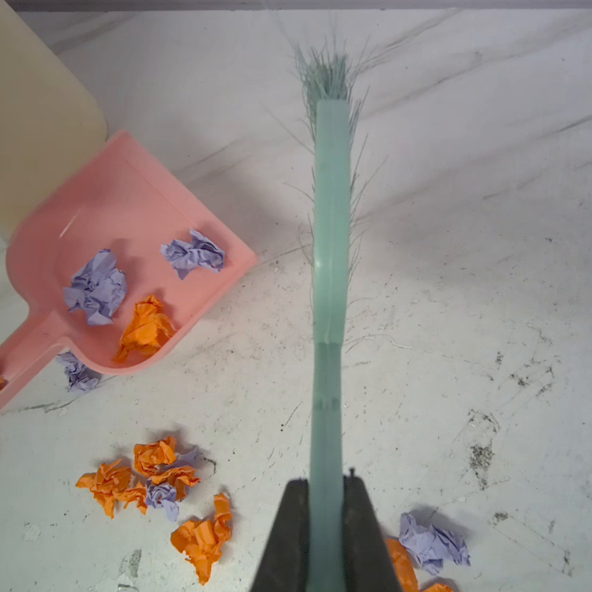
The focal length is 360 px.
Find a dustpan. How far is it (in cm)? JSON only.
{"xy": [121, 206], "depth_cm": 28.8}
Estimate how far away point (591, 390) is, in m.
0.25
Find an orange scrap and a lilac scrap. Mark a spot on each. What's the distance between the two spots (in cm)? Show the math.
Orange scrap: at (149, 333), depth: about 25.9 cm
Lilac scrap: at (96, 293), depth: about 26.8 cm
Offset in the image plane: about 5.2 cm
Depth offset = 26.8 - 25.9 = 0.9 cm
Total distance = sqrt(offset in the image plane^2 + depth offset^2) = sqrt(5.2^2 + 0.9^2) = 5.3 cm
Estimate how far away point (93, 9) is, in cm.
47.0
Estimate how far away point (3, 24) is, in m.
0.29
